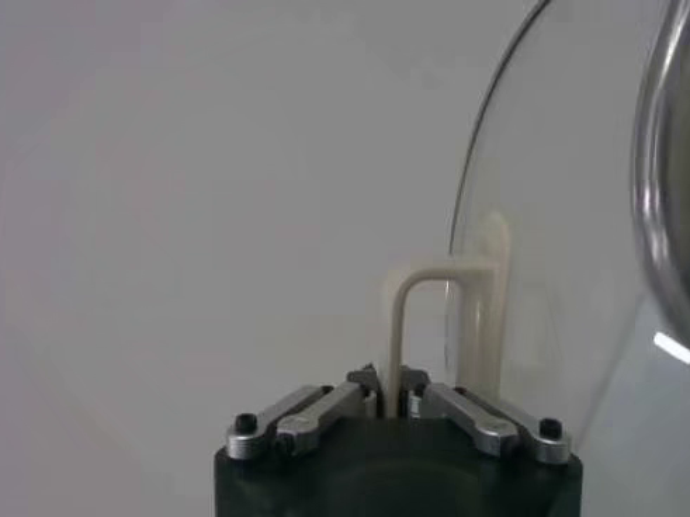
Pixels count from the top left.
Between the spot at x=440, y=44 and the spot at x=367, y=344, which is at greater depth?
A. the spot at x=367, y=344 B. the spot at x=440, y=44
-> A
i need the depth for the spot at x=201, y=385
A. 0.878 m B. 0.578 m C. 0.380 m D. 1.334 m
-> B
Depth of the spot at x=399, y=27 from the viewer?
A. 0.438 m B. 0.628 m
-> A
